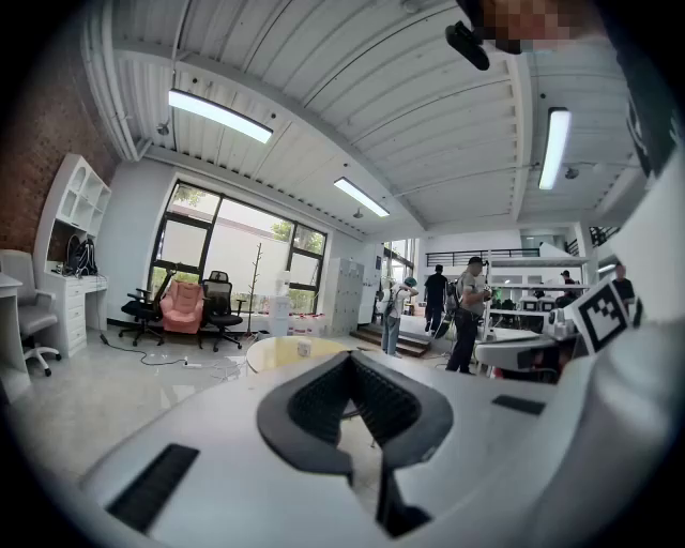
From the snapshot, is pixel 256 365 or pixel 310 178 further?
pixel 310 178

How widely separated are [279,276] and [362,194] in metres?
2.016

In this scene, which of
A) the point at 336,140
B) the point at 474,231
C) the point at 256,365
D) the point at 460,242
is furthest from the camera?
the point at 460,242

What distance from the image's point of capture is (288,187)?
2842 millimetres

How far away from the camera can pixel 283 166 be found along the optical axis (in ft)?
7.340

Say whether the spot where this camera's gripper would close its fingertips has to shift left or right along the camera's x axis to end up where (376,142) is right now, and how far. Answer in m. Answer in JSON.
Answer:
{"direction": "right", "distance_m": 0.372}

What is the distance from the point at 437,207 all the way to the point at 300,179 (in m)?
2.632

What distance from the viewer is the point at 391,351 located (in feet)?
8.894

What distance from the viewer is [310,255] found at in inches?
158.59

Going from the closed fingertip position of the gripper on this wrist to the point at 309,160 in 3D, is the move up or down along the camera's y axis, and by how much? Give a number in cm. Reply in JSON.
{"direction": "up", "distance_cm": 172.0}

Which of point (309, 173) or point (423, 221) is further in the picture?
point (423, 221)

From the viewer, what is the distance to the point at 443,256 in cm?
530.6

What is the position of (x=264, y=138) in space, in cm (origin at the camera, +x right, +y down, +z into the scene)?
(-85.5, -142.0, 131.4)

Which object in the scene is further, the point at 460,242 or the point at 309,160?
the point at 460,242

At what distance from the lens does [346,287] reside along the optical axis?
12.529 ft

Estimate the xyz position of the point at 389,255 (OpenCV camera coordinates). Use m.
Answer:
(1.570, -0.603, 5.665)

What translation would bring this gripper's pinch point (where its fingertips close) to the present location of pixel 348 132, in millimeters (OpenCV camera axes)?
(27, -1712, 1444)

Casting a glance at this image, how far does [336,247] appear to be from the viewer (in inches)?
166.87

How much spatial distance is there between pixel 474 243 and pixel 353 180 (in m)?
4.809

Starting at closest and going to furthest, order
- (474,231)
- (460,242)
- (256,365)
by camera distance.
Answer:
1. (256,365)
2. (474,231)
3. (460,242)

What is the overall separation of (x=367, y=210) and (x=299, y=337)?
307.5cm

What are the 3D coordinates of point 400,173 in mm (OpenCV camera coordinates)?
(836, -1485, 2146)

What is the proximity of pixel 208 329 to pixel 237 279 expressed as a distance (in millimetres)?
1072

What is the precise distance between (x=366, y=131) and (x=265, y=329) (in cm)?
353.9

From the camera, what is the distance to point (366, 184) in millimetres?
2526

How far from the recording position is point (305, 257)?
3.955 metres

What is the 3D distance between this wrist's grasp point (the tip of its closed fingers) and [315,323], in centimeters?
326.0
